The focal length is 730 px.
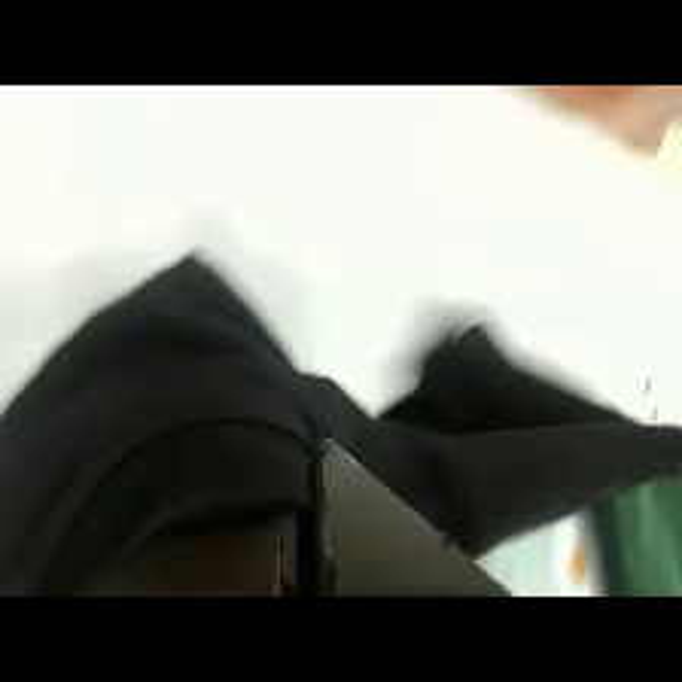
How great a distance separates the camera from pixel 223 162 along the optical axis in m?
0.487

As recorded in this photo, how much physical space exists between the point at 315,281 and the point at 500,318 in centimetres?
25.2

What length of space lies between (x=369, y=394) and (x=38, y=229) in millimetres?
268

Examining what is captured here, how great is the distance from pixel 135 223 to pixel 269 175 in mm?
124

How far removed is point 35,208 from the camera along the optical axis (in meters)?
0.385

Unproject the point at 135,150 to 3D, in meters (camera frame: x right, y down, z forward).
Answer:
(-0.108, -0.120, 0.433)

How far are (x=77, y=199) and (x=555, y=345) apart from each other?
54.3 cm

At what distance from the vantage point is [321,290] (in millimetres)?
542

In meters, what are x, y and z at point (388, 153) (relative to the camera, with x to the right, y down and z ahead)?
(0.061, -0.172, 0.631)

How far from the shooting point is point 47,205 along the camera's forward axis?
39.0 centimetres

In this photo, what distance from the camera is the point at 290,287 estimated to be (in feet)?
1.706

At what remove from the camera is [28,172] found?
38.2 cm

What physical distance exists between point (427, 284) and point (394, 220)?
6.5cm

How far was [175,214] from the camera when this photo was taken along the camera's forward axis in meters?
0.451

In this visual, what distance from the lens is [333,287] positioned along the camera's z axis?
55.2cm

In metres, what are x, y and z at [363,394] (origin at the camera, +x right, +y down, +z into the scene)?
(0.034, 0.031, 0.546)

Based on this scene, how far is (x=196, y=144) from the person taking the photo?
472mm

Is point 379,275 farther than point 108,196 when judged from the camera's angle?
Yes

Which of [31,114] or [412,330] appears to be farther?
[412,330]

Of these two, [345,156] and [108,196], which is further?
[345,156]

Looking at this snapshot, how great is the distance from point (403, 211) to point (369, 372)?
15.8cm
